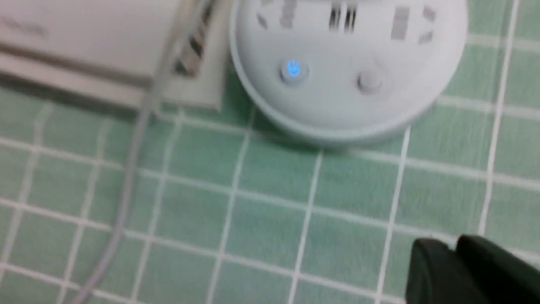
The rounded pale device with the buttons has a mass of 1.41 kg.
Distance of the point at <519, 177> from the lens?

roughly 254 mm

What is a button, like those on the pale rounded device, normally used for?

Pressing to control a device.

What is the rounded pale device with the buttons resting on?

It is resting on a green surface with a grid of white lines.

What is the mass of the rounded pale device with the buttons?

1.41 kg

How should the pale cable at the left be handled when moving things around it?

Gently, without yanking or sharply bending it.

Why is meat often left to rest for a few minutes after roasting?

Resting helps the meat hold on to its juices when it is cut.

